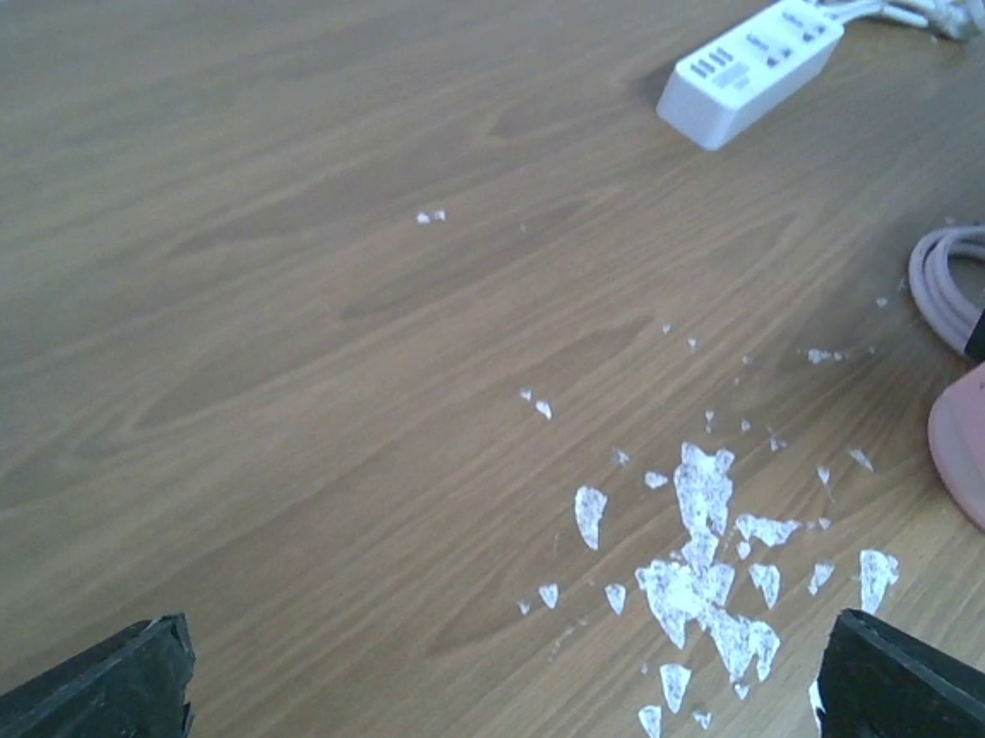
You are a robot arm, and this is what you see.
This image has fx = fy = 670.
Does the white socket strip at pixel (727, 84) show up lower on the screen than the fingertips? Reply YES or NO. NO
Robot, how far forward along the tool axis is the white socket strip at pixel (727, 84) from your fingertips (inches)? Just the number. 15.0
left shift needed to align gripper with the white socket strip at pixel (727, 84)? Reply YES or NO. NO
